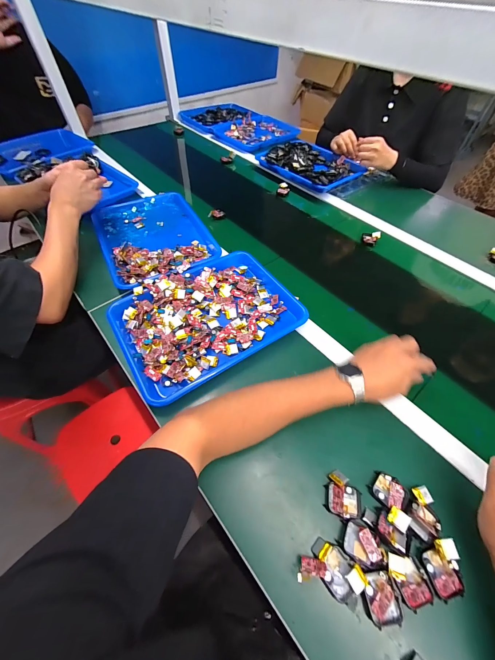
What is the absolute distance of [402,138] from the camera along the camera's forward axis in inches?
33.47

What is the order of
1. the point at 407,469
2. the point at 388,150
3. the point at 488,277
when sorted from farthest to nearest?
the point at 388,150, the point at 488,277, the point at 407,469

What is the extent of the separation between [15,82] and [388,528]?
1677 millimetres

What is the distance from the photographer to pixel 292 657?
0.985 feet

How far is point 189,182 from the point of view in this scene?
52.19 inches

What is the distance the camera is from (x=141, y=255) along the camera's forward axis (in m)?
0.583

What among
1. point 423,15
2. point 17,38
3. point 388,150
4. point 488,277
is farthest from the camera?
point 17,38

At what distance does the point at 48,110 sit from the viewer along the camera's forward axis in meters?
1.057

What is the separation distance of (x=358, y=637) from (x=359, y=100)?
4.326 ft

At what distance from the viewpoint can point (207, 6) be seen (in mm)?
328

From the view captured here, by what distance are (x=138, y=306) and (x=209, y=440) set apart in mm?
320

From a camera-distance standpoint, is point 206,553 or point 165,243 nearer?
point 206,553

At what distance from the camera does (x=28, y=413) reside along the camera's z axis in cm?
74.9

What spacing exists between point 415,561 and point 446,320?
3.016ft

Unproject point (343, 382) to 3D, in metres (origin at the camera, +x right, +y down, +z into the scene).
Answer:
(0.132, 0.073, 0.348)

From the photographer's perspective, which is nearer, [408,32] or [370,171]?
[408,32]

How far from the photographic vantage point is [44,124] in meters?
1.081

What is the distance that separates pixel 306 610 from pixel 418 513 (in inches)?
7.09

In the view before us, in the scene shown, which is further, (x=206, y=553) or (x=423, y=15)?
(x=206, y=553)

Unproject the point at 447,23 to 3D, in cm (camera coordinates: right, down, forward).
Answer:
(16.0, -24.4, 20.2)

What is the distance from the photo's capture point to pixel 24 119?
1.037 m

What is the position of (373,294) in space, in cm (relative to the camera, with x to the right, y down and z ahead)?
(57.6, -16.1, 115.7)

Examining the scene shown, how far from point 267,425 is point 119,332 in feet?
1.066
